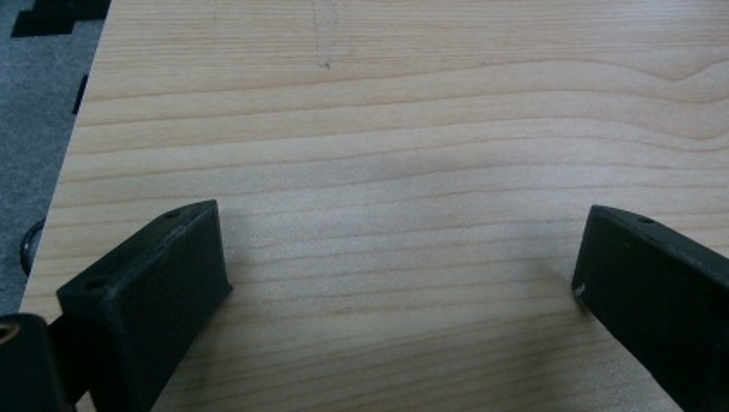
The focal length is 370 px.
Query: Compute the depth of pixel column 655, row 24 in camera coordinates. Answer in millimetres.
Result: About 141 millimetres
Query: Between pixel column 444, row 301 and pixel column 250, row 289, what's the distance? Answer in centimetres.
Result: About 5 centimetres
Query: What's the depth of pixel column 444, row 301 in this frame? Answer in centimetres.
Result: About 10 centimetres
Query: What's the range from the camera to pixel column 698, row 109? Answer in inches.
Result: About 5 inches
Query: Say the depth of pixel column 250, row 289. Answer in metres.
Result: About 0.10 metres
